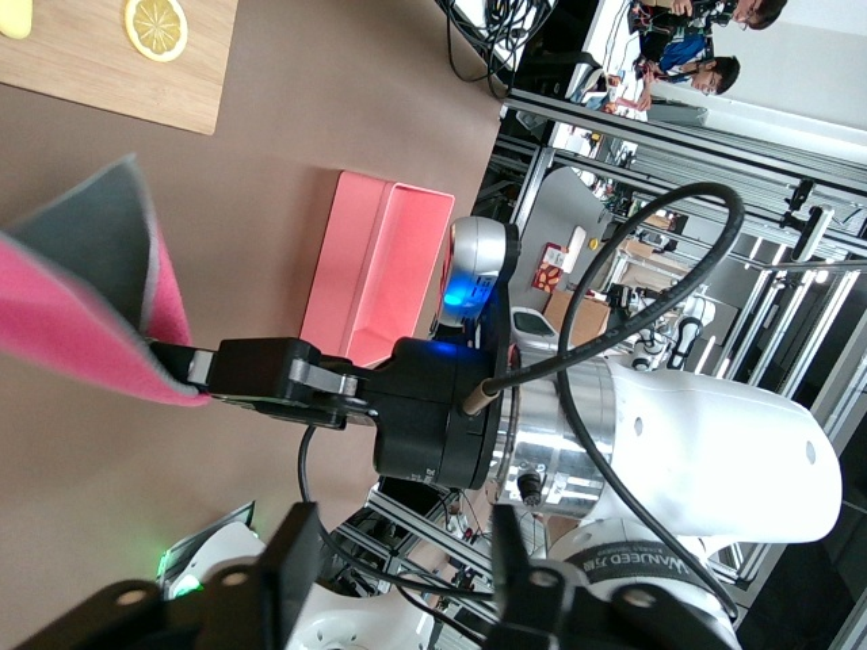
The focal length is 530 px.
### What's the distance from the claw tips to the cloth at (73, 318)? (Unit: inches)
Approx. 11 inches

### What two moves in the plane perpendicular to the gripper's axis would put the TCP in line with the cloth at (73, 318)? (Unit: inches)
Left by 8 inches, up by 2 inches

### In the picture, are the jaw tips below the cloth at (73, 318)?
Yes

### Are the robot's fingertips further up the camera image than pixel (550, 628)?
Yes

